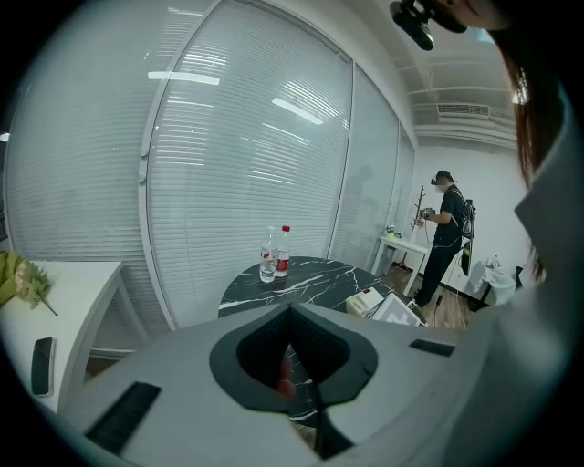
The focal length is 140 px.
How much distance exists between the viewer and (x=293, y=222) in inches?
31.85

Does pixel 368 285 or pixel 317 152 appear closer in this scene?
pixel 368 285

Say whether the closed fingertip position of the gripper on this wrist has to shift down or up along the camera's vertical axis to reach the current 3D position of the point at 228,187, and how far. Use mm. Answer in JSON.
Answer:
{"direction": "up", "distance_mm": 260}

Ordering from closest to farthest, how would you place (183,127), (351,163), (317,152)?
1. (183,127)
2. (317,152)
3. (351,163)

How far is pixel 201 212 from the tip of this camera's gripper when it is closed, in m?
0.593

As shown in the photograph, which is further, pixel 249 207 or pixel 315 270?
pixel 315 270

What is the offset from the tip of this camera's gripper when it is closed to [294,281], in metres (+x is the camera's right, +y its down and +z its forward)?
(0.002, 0.152, 0.468)

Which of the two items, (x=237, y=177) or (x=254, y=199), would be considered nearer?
(x=237, y=177)

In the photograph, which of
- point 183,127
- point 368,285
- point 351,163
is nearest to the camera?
point 183,127

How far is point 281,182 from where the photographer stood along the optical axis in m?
0.690

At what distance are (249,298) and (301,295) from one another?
7.55 inches

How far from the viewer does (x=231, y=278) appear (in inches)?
27.24

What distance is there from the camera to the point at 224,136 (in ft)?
1.555

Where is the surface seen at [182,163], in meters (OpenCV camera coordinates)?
(-0.429, -0.278, 0.424)

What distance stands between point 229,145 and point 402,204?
2.537 m

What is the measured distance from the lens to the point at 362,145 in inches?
36.86

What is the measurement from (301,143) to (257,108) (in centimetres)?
28.8

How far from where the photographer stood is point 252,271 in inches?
23.72

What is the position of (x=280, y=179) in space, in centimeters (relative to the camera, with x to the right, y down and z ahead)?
(-5.9, -28.4, 68.1)

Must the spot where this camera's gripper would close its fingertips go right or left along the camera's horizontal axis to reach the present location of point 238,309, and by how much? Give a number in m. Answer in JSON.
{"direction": "left", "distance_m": 0.172}

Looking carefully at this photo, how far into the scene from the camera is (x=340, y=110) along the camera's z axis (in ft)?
2.397

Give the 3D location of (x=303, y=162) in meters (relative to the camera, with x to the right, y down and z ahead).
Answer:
(0.063, -0.401, 0.719)

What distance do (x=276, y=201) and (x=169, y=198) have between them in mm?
496

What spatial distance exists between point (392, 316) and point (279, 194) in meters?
0.678

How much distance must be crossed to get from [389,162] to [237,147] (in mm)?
1590

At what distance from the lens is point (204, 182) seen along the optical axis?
0.499m

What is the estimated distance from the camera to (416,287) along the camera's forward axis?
180.7 centimetres
